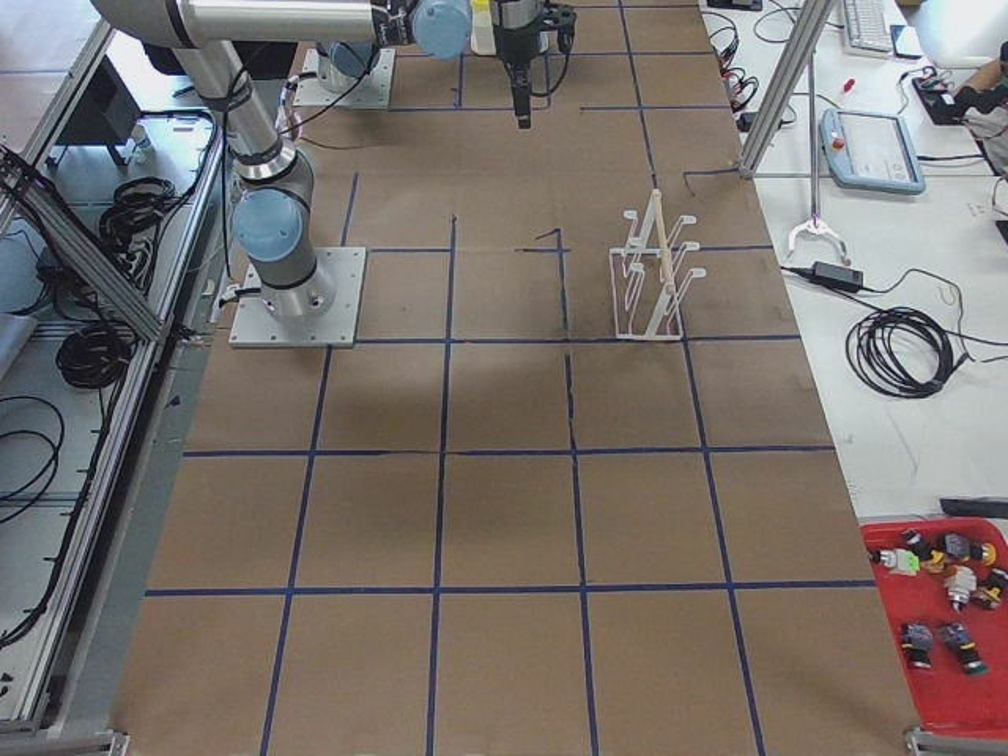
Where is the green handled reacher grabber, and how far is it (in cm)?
(815, 224), 139.8 cm
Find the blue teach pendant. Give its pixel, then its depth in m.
(860, 150), 1.517 m
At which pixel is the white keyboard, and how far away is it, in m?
(870, 33), 1.763 m
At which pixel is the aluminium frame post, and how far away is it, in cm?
(808, 32), 109.7 cm
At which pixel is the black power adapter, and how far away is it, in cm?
(824, 273), 132.2 cm
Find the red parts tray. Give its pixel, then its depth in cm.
(955, 662), 94.3 cm
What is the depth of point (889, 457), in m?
1.13
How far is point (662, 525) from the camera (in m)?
0.99
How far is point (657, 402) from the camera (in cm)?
111.3
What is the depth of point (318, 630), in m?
0.92
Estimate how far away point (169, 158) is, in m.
2.42
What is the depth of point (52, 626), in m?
1.53
